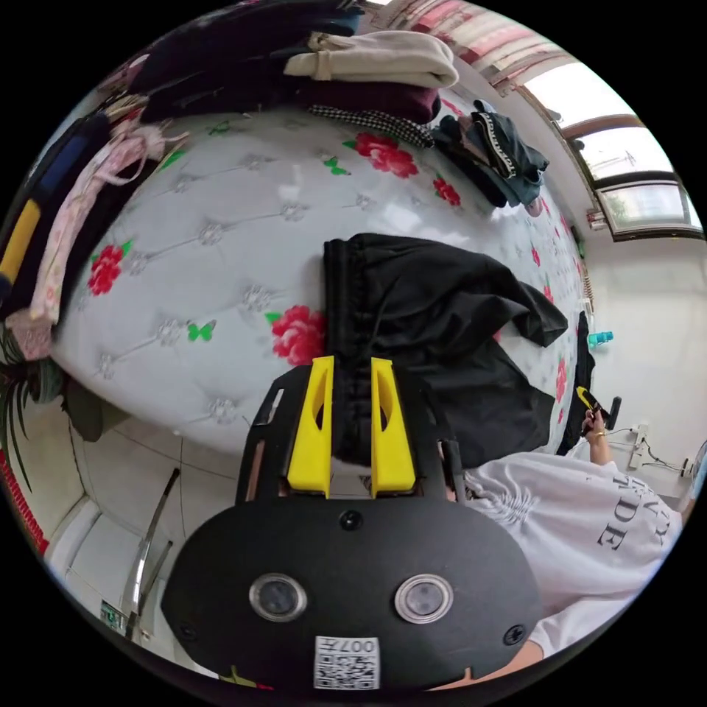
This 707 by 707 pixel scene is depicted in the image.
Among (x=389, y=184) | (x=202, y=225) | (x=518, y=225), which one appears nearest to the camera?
(x=202, y=225)

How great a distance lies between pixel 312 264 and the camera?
293 millimetres

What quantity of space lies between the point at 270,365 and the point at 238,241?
0.635ft

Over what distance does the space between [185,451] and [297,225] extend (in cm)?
132.2

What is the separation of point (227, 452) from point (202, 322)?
0.618 feet

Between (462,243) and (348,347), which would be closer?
(348,347)

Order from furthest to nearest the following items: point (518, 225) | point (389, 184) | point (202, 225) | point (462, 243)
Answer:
point (518, 225) > point (462, 243) > point (389, 184) > point (202, 225)

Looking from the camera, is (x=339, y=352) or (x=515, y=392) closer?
(x=339, y=352)

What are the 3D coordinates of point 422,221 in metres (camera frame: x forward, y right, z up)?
(0.368, 0.139, 0.288)

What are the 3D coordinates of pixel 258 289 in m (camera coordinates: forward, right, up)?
(0.266, -0.140, 0.097)

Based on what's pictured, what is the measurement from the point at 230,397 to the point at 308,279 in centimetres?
20.3

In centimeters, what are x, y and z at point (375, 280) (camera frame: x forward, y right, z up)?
(29.0, 2.7, 11.4)

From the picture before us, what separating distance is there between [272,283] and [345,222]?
16.4 cm

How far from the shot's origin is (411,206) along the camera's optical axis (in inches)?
14.11

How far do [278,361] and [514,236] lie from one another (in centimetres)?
84.4

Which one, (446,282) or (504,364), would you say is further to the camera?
(504,364)

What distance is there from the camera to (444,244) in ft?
1.037

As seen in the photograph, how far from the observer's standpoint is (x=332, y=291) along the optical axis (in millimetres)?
282

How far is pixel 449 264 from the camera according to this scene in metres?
0.312

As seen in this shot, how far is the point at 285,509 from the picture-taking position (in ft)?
0.156

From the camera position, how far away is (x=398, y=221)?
346 mm

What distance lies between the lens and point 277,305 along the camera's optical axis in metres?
0.277

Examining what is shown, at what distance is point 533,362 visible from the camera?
566 mm
